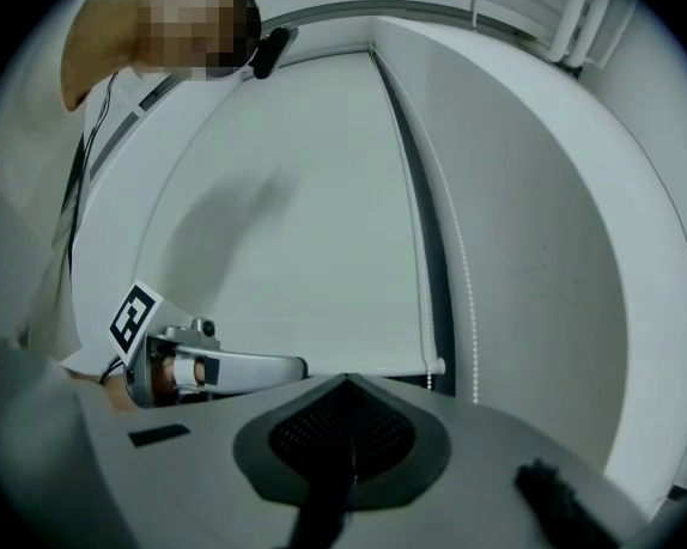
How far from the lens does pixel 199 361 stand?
107 millimetres

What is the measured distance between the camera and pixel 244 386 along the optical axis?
104 mm

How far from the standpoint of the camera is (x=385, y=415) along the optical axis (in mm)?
67

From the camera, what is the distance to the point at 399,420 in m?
0.059

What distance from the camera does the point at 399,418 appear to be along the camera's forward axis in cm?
5.9
